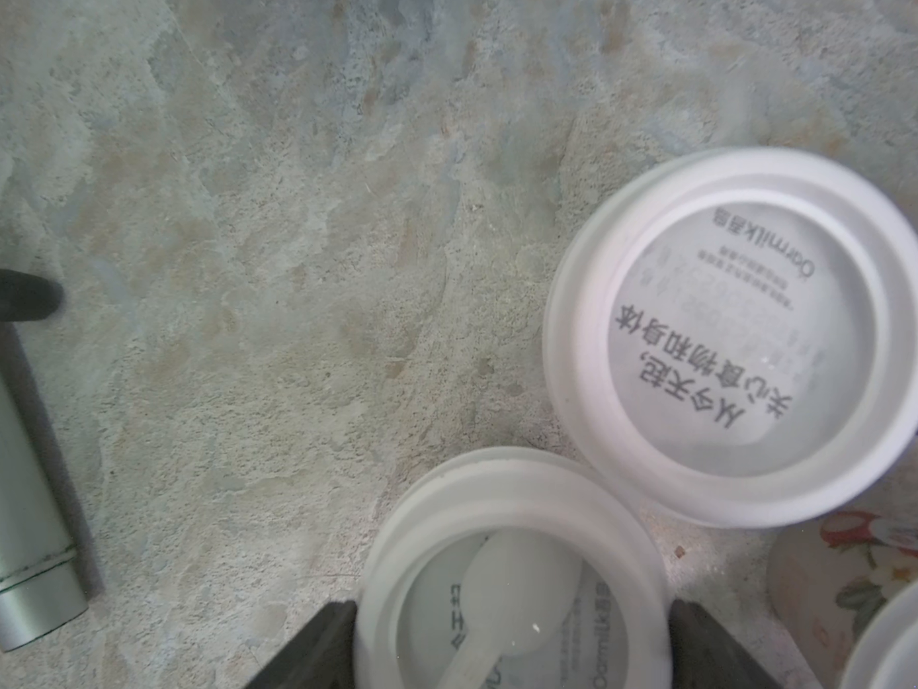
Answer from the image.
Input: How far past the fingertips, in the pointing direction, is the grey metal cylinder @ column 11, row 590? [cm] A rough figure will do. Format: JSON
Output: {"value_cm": 4}
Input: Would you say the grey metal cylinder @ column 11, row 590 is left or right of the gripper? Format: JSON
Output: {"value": "left"}
